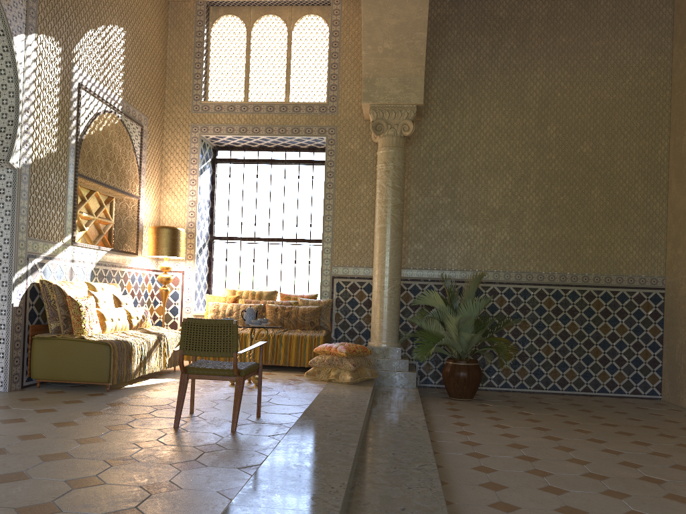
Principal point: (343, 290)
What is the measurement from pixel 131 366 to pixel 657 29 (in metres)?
12.2

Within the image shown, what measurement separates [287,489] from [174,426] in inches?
93.3

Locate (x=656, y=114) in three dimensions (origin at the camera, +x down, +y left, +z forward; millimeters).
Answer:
(-3652, -6506, 12296)

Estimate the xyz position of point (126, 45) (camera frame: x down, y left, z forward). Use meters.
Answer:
(-4.68, 4.13, 11.35)

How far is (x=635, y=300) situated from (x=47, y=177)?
36.7 ft

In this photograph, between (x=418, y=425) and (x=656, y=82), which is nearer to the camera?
(x=418, y=425)

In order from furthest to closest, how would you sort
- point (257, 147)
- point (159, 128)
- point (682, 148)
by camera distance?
point (257, 147) → point (159, 128) → point (682, 148)

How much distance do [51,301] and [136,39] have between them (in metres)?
5.92

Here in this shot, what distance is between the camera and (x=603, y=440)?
27.2ft

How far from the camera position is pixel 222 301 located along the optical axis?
12.6 metres

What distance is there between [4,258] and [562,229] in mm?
10234

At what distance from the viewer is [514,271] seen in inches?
492

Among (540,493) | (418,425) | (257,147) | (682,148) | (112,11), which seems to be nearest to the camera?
(540,493)

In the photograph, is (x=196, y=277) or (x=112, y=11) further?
(x=196, y=277)

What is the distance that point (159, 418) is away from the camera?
6.91m

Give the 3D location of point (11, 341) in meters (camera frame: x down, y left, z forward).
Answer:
(0.71, 4.59, 8.22)

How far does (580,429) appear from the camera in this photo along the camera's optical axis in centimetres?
899

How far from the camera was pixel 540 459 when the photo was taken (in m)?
7.16

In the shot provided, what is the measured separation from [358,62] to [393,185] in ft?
10.2

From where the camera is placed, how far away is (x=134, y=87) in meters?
11.7

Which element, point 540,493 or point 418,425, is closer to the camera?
point 540,493

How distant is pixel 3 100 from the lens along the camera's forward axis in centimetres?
824

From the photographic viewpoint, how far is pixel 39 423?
6.43m
